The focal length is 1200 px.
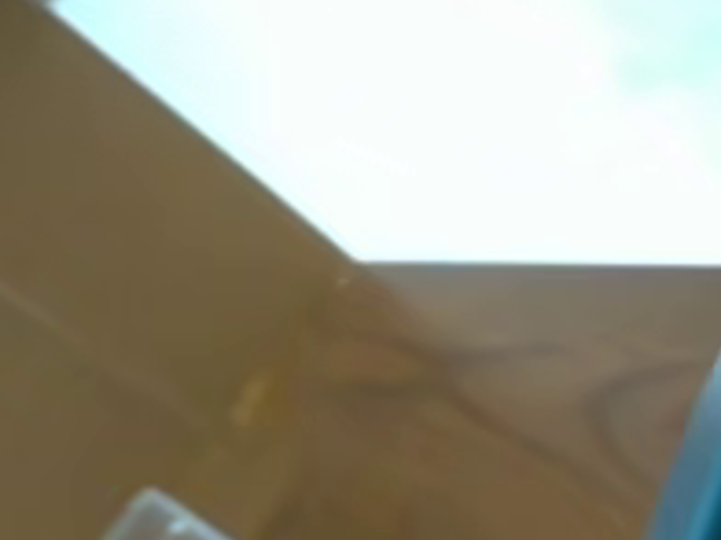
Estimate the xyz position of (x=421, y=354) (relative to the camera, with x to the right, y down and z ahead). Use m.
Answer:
(0.049, 0.065, 0.910)

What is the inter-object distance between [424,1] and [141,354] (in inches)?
22.69

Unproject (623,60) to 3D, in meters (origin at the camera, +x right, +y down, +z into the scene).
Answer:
(0.119, -0.094, 0.534)

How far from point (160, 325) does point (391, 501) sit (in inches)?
15.58

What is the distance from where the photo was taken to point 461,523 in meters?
0.701

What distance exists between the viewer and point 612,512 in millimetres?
590

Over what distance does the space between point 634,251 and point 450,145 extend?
0.138 meters

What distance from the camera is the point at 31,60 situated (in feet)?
3.500

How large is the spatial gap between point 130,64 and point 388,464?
45.6 cm

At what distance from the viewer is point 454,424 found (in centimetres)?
79.0

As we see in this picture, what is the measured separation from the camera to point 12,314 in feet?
3.493

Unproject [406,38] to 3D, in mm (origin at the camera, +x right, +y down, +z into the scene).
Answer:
(28, -127, 676)

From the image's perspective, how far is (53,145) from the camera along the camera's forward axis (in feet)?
3.529

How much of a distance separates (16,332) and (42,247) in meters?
0.075

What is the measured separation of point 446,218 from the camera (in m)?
0.890

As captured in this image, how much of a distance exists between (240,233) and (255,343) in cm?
10.4

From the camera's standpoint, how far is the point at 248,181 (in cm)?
115.3

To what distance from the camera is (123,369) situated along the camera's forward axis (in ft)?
3.629
